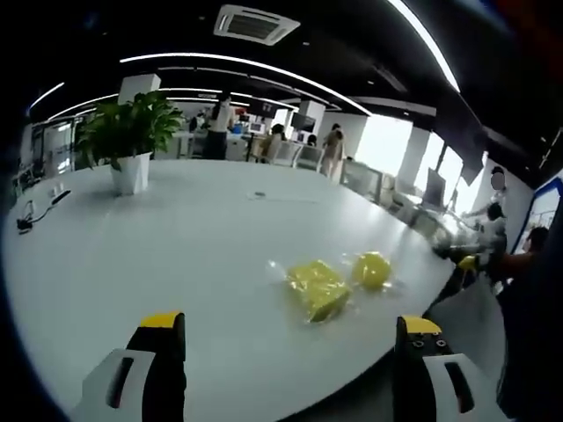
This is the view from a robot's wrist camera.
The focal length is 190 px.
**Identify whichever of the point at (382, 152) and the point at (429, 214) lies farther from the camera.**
The farther one is the point at (382, 152).

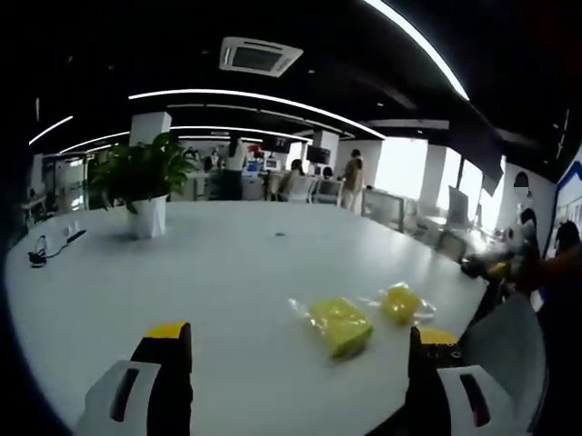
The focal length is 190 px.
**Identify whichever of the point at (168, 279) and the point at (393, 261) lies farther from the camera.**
The farther one is the point at (393, 261).

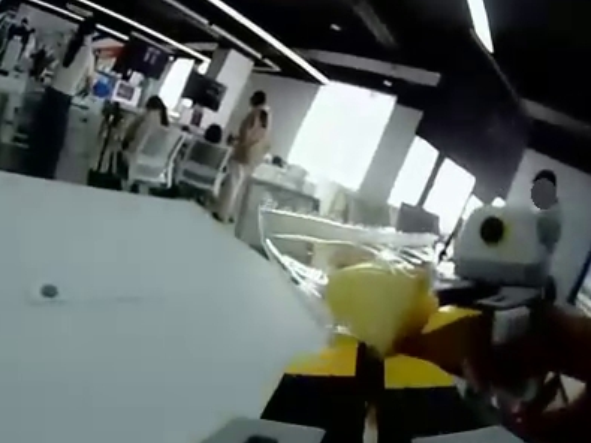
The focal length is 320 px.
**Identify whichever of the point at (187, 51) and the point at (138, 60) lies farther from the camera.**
The farther one is the point at (187, 51).

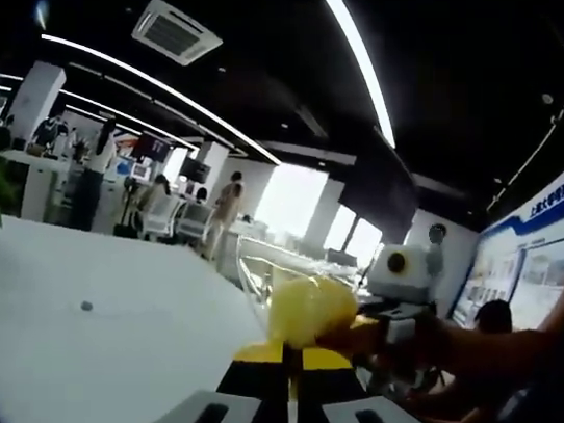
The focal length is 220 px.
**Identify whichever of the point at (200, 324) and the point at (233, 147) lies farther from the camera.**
The farther one is the point at (233, 147).

